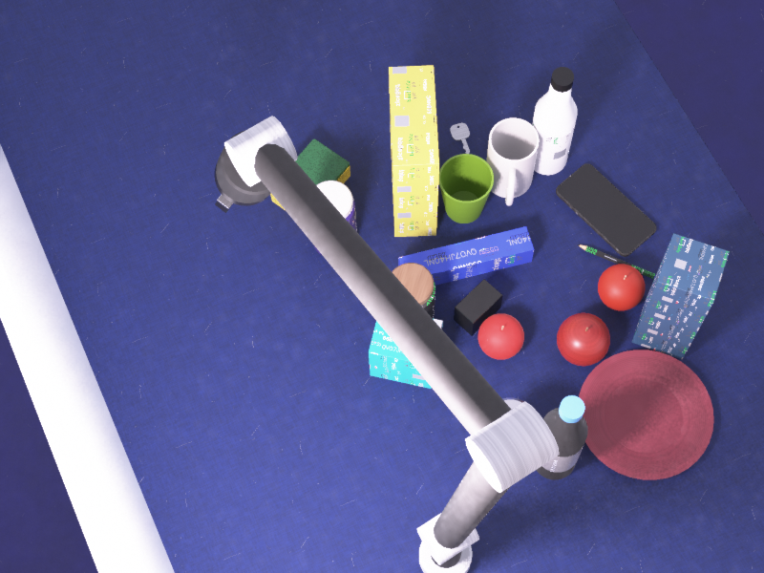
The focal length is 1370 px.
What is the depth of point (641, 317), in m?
1.900
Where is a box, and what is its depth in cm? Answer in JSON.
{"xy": [475, 256], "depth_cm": 195.8}
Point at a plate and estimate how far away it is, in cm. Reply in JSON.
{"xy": [647, 414], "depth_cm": 190.5}
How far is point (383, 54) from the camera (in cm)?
214.3
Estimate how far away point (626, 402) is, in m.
1.913
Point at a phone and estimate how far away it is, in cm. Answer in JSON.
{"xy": [605, 209], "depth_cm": 202.3}
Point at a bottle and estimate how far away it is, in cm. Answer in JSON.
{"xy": [555, 123], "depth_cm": 192.1}
